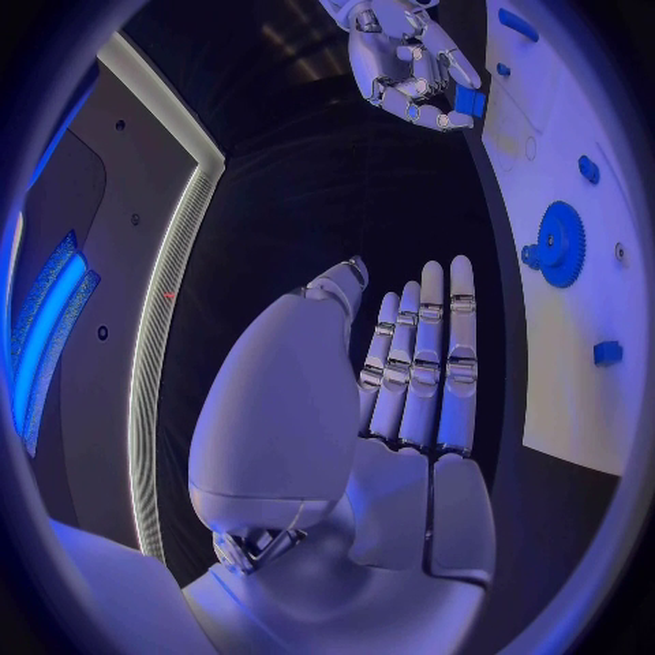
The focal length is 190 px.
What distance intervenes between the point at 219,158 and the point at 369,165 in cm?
139.8

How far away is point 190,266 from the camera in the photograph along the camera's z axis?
107.3 cm

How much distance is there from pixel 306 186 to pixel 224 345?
2.508ft

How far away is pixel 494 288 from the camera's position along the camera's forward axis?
0.484 m

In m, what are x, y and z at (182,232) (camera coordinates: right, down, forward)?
(-1.106, -0.569, 1.055)

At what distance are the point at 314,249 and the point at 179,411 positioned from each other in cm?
104.6

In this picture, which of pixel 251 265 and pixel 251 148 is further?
pixel 251 148

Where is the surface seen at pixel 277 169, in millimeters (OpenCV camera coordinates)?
(-330, -794, 981)

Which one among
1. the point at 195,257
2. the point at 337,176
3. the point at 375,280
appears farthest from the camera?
the point at 195,257

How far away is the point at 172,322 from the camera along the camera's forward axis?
1014mm

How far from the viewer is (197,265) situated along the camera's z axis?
41.01 inches

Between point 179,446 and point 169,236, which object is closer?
point 179,446

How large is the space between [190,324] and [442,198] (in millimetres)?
1415

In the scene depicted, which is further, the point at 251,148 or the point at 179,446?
the point at 251,148

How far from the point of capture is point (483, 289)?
19.97 inches

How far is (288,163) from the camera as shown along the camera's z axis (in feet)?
3.155

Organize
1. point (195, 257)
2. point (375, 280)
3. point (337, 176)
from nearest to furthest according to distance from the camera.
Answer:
point (375, 280) < point (337, 176) < point (195, 257)

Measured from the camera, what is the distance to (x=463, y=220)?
0.578 m

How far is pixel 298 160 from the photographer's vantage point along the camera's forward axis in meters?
0.940

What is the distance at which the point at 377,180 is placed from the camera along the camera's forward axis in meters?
0.734

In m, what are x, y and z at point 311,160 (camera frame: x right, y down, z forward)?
(-0.106, -0.769, 0.900)

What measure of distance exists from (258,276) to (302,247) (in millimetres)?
236

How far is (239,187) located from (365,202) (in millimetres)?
943
